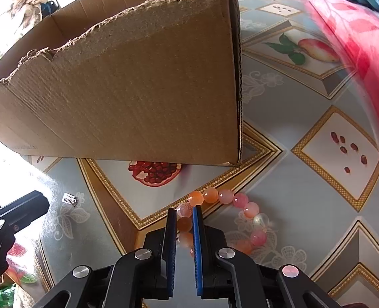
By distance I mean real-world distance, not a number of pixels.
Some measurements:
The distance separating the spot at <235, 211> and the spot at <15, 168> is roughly 28 centimeters.
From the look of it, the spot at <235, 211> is 12 centimeters from the camera.
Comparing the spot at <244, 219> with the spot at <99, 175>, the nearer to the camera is the spot at <244, 219>.
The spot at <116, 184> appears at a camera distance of 15 centimeters.
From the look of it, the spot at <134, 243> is 13 centimeters from the camera.
